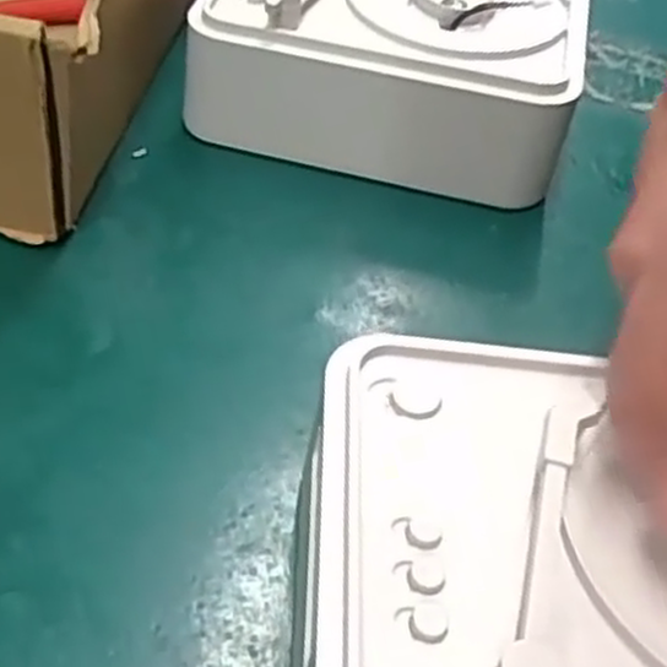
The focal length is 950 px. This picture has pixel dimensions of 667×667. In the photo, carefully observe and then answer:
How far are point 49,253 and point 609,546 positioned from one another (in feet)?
0.57

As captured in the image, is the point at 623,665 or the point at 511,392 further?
the point at 511,392

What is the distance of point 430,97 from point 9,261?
137 millimetres

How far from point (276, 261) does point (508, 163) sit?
0.08 meters

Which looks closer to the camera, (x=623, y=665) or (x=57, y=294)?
(x=623, y=665)

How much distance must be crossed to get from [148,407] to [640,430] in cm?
12.2

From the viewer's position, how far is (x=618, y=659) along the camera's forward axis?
0.17m

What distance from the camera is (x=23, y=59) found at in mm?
232

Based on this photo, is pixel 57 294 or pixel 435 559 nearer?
pixel 435 559

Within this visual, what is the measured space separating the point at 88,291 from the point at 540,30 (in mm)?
168

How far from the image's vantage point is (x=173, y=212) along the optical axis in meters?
0.30

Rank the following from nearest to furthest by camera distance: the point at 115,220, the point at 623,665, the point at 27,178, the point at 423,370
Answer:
the point at 623,665
the point at 423,370
the point at 27,178
the point at 115,220

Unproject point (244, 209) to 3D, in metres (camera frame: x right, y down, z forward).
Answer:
(-0.029, -0.041, 0.306)

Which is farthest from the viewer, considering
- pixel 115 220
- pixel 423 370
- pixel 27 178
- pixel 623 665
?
pixel 115 220

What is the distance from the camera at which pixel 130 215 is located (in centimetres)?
29.3

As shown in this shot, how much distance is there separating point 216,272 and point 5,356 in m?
0.07

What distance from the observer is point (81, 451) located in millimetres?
231

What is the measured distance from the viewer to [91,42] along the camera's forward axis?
0.24 meters

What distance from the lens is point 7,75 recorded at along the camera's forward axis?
236mm

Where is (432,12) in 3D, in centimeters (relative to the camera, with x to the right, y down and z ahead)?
(3.2, -10.7, 31.8)

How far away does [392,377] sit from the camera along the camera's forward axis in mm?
205

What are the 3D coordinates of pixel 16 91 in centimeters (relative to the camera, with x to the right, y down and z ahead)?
(-8.4, -6.4, 23.9)

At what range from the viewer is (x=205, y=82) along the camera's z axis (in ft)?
1.01
